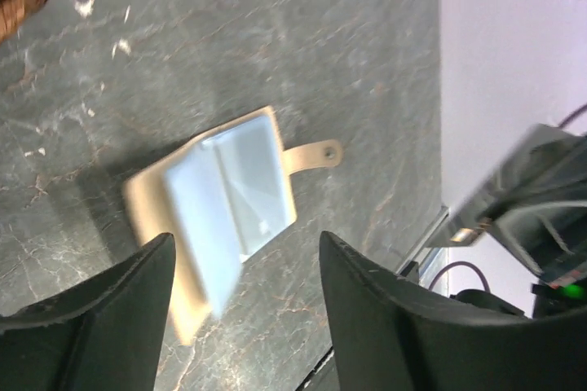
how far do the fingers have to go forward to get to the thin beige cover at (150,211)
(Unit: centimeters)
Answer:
Approximately 3.4 centimetres.
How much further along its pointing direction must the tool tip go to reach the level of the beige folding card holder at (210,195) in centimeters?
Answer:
I'd say 6.3 centimetres.
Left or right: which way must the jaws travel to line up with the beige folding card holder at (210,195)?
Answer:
Going by the photo, left.
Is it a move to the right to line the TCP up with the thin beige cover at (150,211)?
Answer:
no
